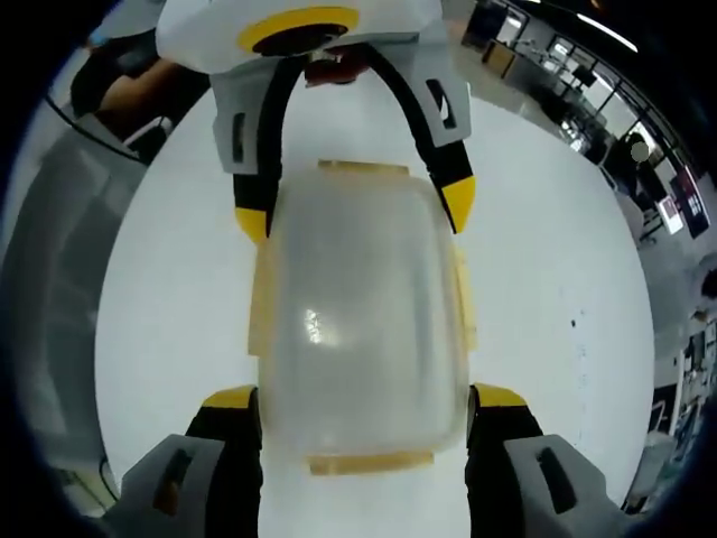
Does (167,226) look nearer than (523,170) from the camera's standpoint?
Yes

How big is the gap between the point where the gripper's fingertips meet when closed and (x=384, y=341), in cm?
2.8

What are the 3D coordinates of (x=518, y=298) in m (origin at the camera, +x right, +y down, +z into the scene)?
(0.165, 0.024, 0.211)

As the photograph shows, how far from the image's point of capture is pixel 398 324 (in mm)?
157

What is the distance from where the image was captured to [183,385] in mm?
143

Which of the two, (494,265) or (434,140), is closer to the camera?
(434,140)

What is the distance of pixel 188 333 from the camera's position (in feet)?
0.52

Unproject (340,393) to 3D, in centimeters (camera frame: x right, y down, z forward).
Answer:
(-1.4, 7.6, 13.8)

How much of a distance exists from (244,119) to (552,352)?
0.33 meters

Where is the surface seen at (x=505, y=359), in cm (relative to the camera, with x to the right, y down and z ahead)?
(13.8, 8.0, 18.7)

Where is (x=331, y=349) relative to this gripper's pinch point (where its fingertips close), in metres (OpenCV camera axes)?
(-0.031, -0.007, 0.021)

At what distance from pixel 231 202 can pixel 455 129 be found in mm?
213

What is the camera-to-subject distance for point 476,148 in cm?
29.3

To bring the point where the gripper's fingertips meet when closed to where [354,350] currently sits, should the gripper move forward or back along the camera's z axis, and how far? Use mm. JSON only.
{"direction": "forward", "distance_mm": 21}

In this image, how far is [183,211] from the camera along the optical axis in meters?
0.20

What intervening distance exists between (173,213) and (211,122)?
180mm

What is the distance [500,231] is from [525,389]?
0.583ft

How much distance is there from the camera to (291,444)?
4.83 inches

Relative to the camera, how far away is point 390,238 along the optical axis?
7.06 inches

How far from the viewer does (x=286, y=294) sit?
16.1cm

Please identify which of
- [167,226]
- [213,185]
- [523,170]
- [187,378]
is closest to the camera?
[187,378]

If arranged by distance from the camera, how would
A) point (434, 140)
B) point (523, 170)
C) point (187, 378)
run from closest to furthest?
point (434, 140) < point (187, 378) < point (523, 170)

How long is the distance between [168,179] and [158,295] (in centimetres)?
15.9

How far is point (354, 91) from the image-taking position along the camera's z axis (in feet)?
1.02

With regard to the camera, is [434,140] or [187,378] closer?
[434,140]

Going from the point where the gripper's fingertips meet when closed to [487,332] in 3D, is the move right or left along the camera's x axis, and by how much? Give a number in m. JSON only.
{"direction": "right", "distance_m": 0.106}

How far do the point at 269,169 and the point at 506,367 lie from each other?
24.8 cm
